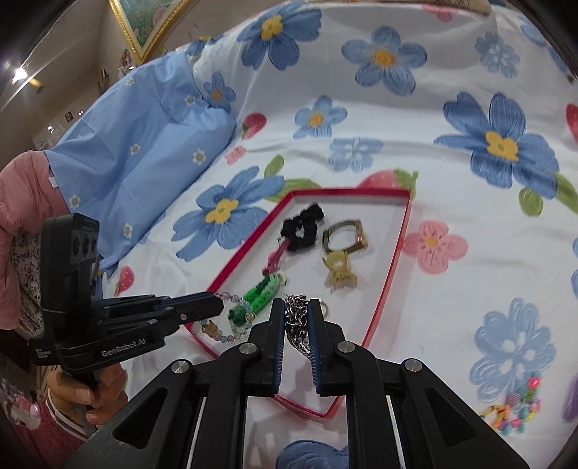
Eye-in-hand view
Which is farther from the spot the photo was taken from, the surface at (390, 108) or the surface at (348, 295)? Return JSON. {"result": "surface at (390, 108)"}
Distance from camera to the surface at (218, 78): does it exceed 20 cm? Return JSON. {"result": true}
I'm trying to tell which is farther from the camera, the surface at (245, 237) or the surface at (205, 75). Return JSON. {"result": "surface at (205, 75)"}
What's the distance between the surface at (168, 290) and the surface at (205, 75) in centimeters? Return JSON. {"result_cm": 73.0}
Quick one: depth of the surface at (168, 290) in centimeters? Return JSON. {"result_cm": 33.3}
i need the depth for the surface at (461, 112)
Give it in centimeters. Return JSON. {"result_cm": 28.4}
